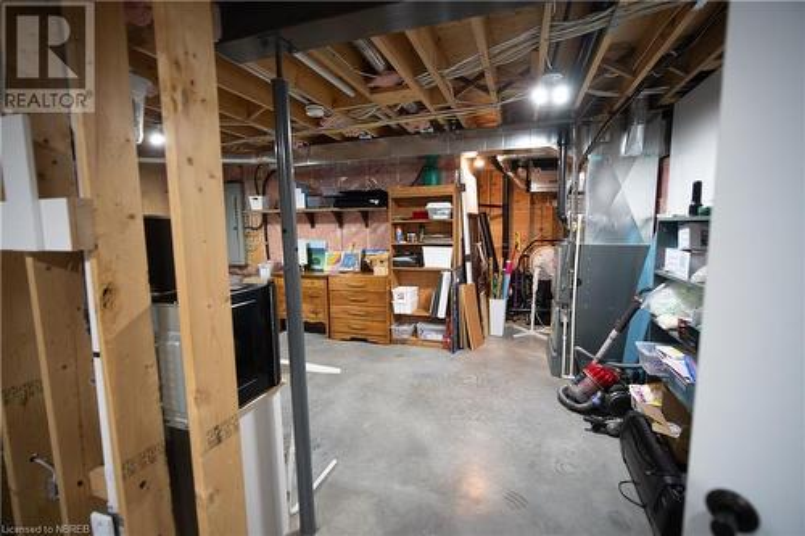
Q1. Looking at this photo, what's the depth of the shop vacuum at pixel x=602, y=380?
A1. It's about 2.70m away.

Q2. need distance the white pipe at pixel x=573, y=298 to the shop vacuum at pixel x=602, y=380
A2. Somewhere around 0.67m.

Q3. Please identify which of the silver ductwork at pixel x=408, y=145 and the white pipe at pixel x=573, y=298 is nearest the camera.
A3. The white pipe is the nearer one.

